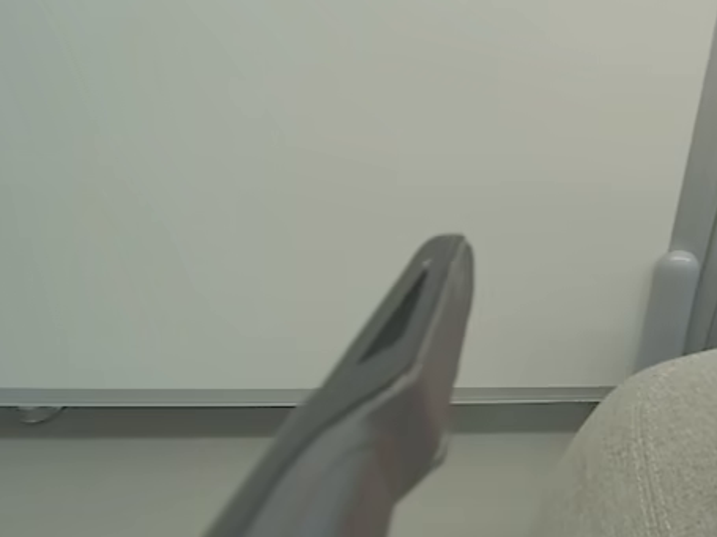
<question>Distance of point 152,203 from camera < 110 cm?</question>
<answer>yes</answer>
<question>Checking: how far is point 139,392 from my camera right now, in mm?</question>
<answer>715</answer>
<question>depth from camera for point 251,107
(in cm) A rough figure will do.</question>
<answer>56</answer>
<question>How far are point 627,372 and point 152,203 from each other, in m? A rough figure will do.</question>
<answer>0.40</answer>
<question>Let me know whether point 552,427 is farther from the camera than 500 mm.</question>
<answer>yes</answer>
